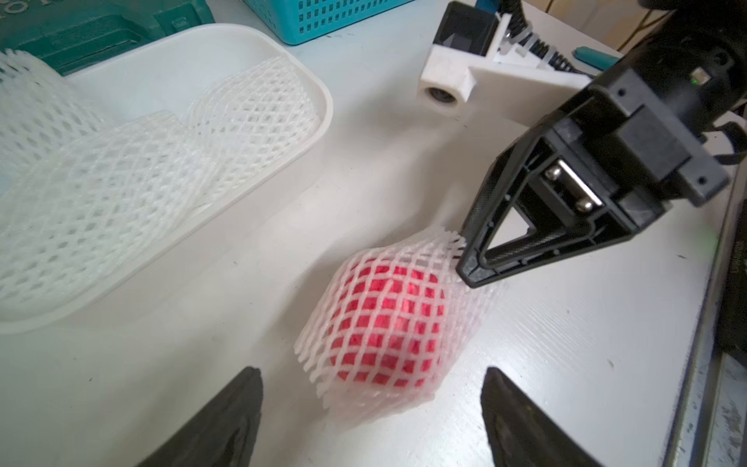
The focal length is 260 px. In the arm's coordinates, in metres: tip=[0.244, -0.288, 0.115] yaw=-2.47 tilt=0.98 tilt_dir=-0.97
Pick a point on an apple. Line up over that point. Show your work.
Apple: at (384, 312)
Going straight down, the gripper lands at: (364, 381)
Offset right in the image: about 0.010 m
Offset up in the image: about 0.030 m
Image right, in the arm's axes = (cos(yaw), sin(yaw)) = (cos(-2.47), sin(-2.47)) = (-0.783, -0.622)
Image up, in the arm's axes = (-sin(yaw), cos(yaw)) = (0.622, -0.783)
Move = offset right * image right + offset up * image up = 0.010 * (-0.783, -0.622) + 0.030 * (0.622, -0.783) = (0.011, -0.030) m
Target = tip + move = (0.244, -0.288) + (0.011, -0.030) = (0.255, -0.318) m
Distance to move = sqrt(0.011^2 + (-0.030)^2) = 0.032 m
Lined up before the move (within 0.02 m)? 0.032 >= 0.02, so no
